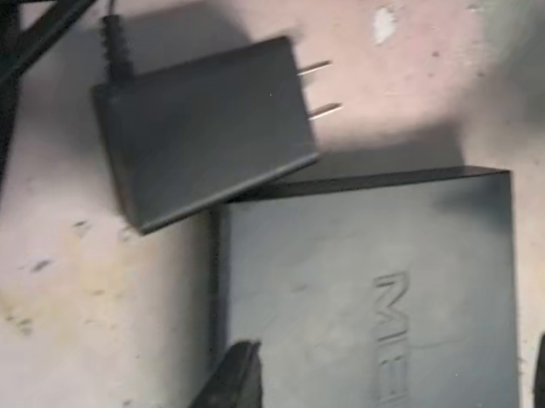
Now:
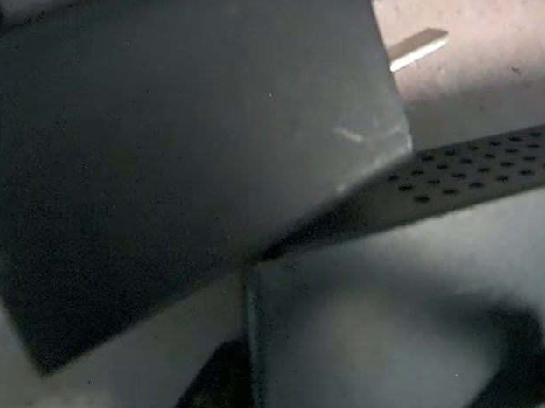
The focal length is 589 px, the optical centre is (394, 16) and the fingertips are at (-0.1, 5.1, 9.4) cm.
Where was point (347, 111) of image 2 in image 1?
[286, 130]
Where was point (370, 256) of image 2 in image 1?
[287, 208]
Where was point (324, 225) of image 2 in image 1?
[265, 191]
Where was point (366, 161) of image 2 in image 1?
[294, 157]
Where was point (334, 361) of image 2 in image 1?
[267, 259]
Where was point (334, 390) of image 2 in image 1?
[271, 274]
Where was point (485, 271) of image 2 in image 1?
[349, 227]
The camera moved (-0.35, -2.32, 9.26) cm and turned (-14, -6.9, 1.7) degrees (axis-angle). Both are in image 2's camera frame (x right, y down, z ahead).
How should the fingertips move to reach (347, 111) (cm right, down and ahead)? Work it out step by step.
Same point in image 1: (286, 130)
Lens distortion: small
Corrected for the turn = (286, 130) rotated by (14, 6.9, -1.7) degrees = (361, -14)
Disparity in y = -14 - 111 = -125 px
Pixels from centre = -14 - 16 = -30 px
Depth = (focal length * move down - pixels from centre * move ahead) / disparity = (589 * (-2.32) - (-30) * 9.26) / (-125) = (-1366.48 - (-277.8)) / (-125) = -1088.68 / (-125) = 8.7 cm
Right of the camera = (x - centre x) * depth / focal length = (347 - 394) * 8.7 / 589 = -0.7 cm
Down from the camera = (y - centre y) * depth / focal length = (111 - 16) * 8.7 / 589 = 1.4 cm
Offset = (right, down, depth) - fingertips = (-0.7, 1.4, 8.7) - (-0.1, 5.1, 9.4) = (-0.6, -3.7, -0.7) cm
Would the fingertips close on that exact spot? no
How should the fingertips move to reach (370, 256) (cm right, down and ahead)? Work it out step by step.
Same point in image 1: (287, 208)
Lens distortion: small
Corrected for the turn = (287, 208) rotated by (14, 6.9, -1.7) degrees = (366, 58)
Disparity in y = 58 - 256 = -198 px
Pixels from centre = 58 - 16 = 42 px
Depth = (focal length * move down - pixels from centre * move ahead) / disparity = (589 * (-2.32) - 42 * 9.26) / (-198) = (-1366.48 - 388.92) / (-198) = -1755.4 / (-198) = 8.9 cm
Right of the camera ~ -0.4 cm
Down from the camera ~ 3.4 cm
Offset = (right, down, depth) - fingertips = (-0.4, 3.4, 8.9) - (-0.1, 5.1, 9.4) = (-0.3, -1.7, -0.5) cm
Would the fingertips close on that exact spot? maybe
